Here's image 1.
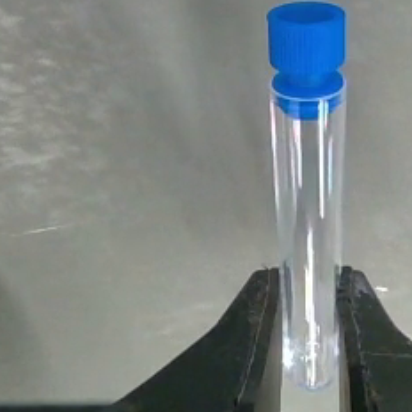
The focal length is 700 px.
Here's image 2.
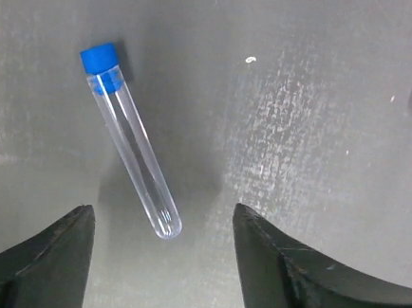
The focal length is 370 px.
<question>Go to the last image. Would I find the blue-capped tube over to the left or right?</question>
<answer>left</answer>
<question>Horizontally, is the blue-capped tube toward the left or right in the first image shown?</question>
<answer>right</answer>
